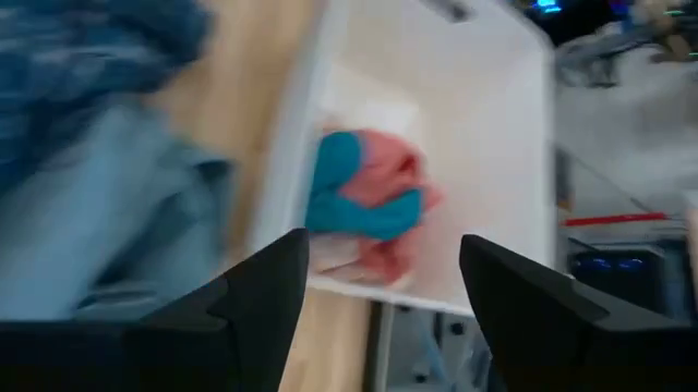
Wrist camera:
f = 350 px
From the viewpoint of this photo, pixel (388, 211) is 42.1cm away.
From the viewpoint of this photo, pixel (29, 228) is 21.4cm away.
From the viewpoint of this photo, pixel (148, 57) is 31.1cm away.
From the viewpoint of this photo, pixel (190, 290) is 29.2cm away.
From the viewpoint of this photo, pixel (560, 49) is 293.3cm away.
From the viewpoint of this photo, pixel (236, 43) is 47.2cm away.
